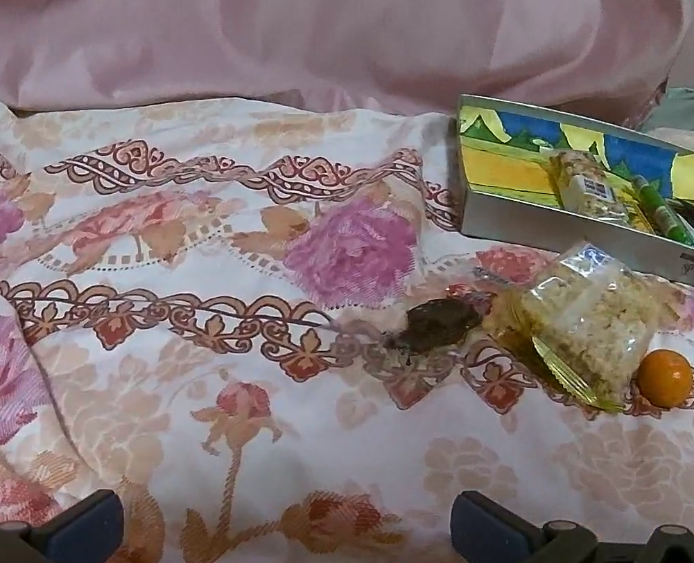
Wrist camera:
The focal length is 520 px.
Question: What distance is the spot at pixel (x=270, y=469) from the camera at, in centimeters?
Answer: The spot at pixel (x=270, y=469) lies at roughly 17.0cm from the camera.

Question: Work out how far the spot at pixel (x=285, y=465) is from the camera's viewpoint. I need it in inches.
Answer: The spot at pixel (x=285, y=465) is at a depth of 6.8in.

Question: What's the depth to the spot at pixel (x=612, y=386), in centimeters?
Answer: Seen from the camera, the spot at pixel (x=612, y=386) lies at a depth of 23.1cm.

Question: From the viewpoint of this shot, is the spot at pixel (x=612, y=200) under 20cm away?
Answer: no

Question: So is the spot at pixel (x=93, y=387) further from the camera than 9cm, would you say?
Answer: yes

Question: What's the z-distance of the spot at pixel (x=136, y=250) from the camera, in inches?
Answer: The spot at pixel (x=136, y=250) is at a depth of 11.7in.

